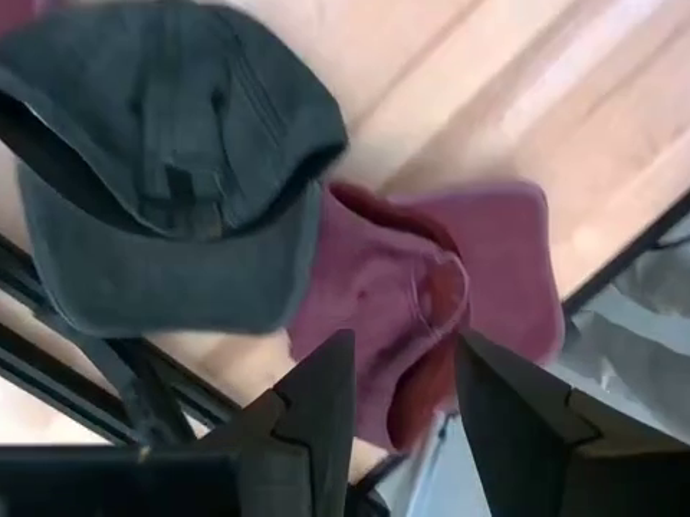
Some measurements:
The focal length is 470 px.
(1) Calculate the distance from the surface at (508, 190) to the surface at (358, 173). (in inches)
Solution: 4.5 inches
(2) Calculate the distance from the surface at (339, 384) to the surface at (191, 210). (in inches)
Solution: 10.1 inches
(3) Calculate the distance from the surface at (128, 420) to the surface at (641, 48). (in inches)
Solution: 18.8 inches
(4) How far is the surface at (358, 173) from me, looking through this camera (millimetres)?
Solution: 337 millimetres
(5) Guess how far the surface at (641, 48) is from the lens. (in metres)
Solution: 0.330 metres
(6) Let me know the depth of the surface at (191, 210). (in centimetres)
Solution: 30.7 centimetres
